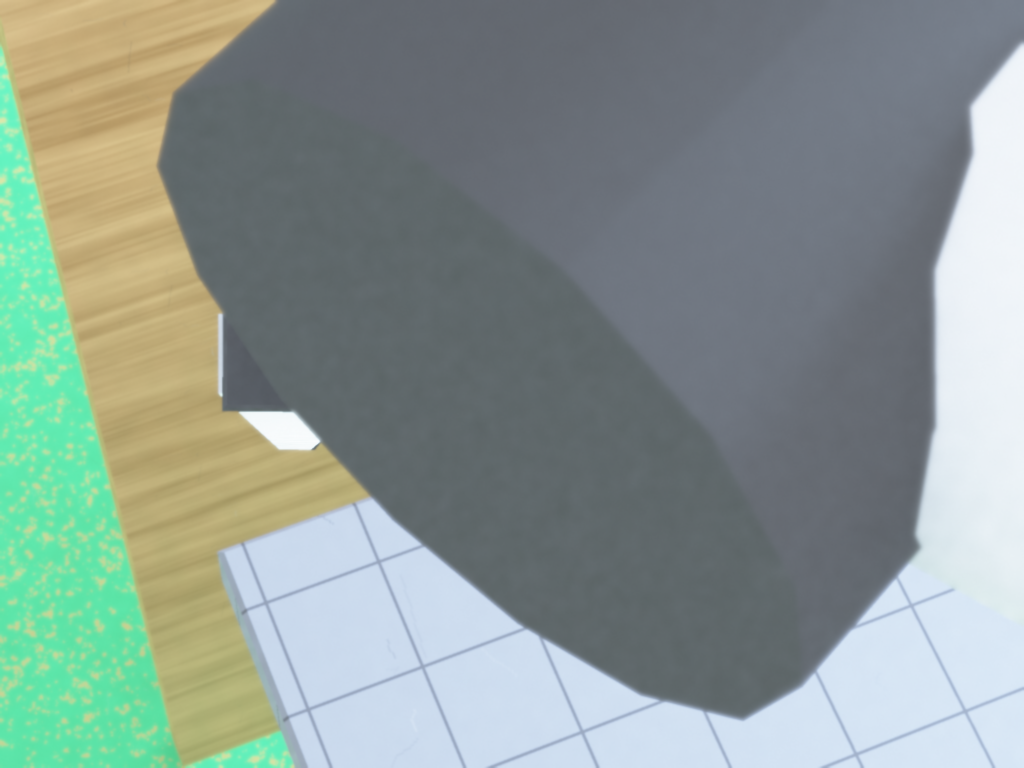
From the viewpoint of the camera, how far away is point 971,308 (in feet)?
0.811

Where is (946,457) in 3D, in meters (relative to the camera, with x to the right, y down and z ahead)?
(0.043, 0.007, 0.254)

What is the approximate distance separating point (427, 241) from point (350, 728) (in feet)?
2.010

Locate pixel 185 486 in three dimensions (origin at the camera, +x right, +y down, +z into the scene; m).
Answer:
(-0.156, 0.049, 1.228)

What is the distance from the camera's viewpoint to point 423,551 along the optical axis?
0.874 m

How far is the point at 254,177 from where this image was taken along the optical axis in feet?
0.873

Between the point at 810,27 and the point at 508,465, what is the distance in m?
0.060

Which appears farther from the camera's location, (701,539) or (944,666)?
(944,666)

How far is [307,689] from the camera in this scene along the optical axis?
0.850 metres

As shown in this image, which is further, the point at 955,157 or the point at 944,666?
the point at 944,666

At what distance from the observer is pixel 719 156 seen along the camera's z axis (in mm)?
237

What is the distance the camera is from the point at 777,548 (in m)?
0.242

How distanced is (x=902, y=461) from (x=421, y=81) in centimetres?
6.0

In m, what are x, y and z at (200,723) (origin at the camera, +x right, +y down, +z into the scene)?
(-0.184, 0.201, 1.519)

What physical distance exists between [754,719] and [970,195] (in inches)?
24.36

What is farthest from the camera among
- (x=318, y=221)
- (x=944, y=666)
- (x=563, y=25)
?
(x=944, y=666)

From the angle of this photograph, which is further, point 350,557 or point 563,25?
point 350,557

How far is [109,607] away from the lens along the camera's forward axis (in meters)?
1.618

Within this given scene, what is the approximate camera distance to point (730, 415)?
0.234 metres

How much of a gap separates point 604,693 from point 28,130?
0.948 feet

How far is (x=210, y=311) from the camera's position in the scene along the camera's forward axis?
108.8 centimetres

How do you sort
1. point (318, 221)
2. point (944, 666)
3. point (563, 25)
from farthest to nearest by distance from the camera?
point (944, 666), point (318, 221), point (563, 25)

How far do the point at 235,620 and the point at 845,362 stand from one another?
1.180 m
